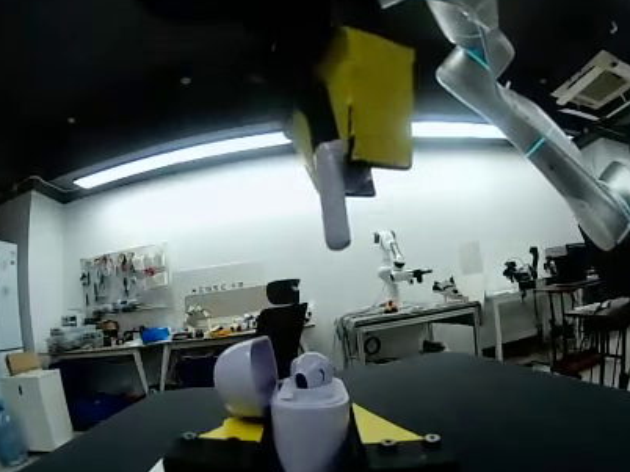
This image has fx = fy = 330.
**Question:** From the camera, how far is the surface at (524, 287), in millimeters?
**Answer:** 2529 millimeters

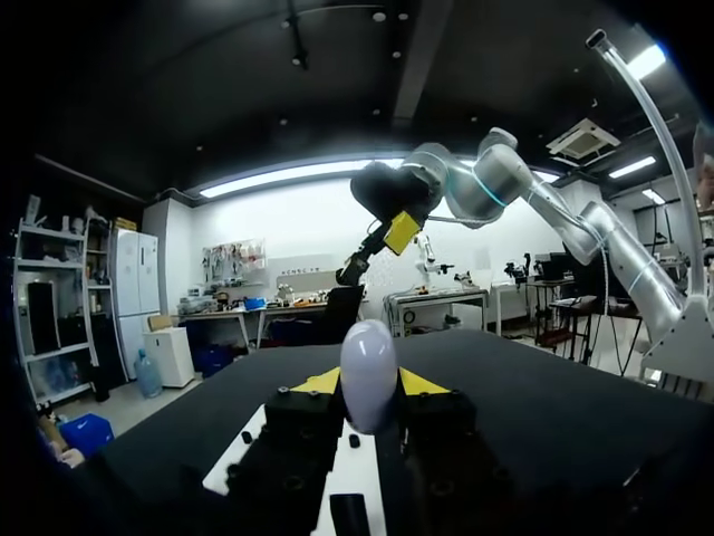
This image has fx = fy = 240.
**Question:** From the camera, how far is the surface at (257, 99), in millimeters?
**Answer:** 1947 millimeters

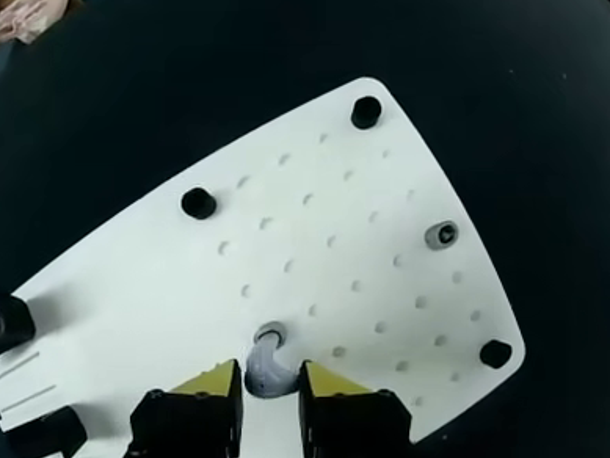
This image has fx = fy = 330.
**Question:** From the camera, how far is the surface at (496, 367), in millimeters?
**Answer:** 119 millimeters

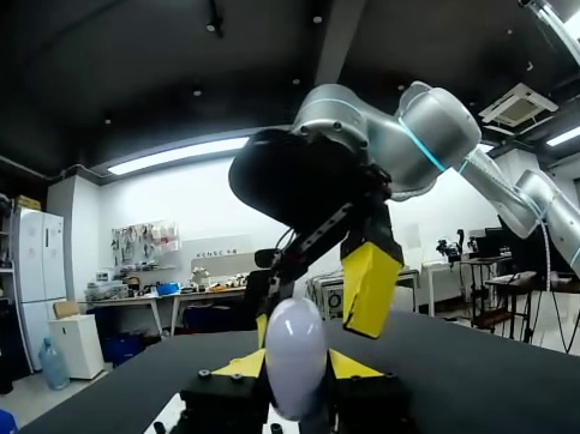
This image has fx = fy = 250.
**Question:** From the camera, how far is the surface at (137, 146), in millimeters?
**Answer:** 2890 millimeters

